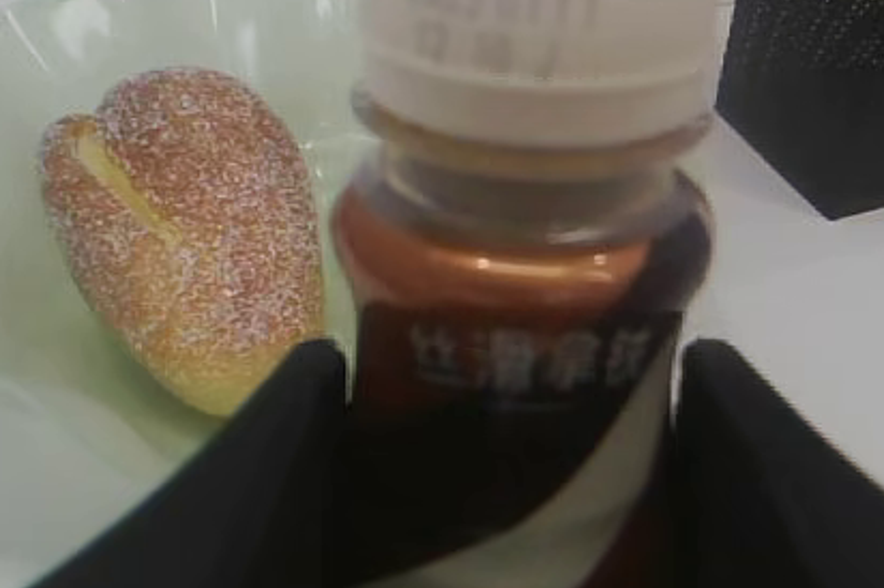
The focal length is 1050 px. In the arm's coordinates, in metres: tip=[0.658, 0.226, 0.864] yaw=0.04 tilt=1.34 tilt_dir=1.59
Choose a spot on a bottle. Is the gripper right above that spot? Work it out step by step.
Bottle: at (522, 232)
Going straight down, the gripper lands at: (514, 417)
Offset right in the image ≈ -0.002 m
Offset up in the image ≈ -0.010 m (as if seen from straight overhead; perspective puts the point's pixel above the landing spot)
Image right, in the arm's axes = (cos(yaw), sin(yaw)) = (cos(0.04), sin(0.04)) = (0.999, 0.040)
Image up, in the arm's axes = (-sin(yaw), cos(yaw)) = (-0.040, 0.999)
Move = offset right × image right + offset up × image up = -0.002 × (0.999, 0.040) + (-0.010) × (-0.040, 0.999) = (-0.002, -0.010) m
New position = tip + move = (0.658, 0.226) + (-0.002, -0.010) = (0.656, 0.216) m
Distance to move = √((-0.002)² + (-0.010)²) = 0.010 m
Lined up (within 0.02 m)? 0.010 < 0.02, so yes
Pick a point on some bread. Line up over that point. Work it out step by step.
Bread: at (179, 204)
Going straight down, the gripper lands at: (514, 417)
Offset right in the image ≈ -0.072 m
Offset up in the image ≈ 0.110 m
Image right, in the arm's axes = (cos(yaw), sin(yaw)) = (cos(0.04), sin(0.04)) = (0.999, 0.040)
Image up, in the arm's axes = (-sin(yaw), cos(yaw)) = (-0.040, 0.999)
Move = offset right × image right + offset up × image up = -0.072 × (0.999, 0.040) + 0.110 × (-0.040, 0.999) = (-0.076, 0.107) m
New position = tip + move = (0.658, 0.226) + (-0.076, 0.107) = (0.582, 0.333) m
Distance to move = √((-0.076)² + 0.107²) = 0.131 m
Already lined up (within 0.02 m)? 0.131 ≥ 0.02, so no
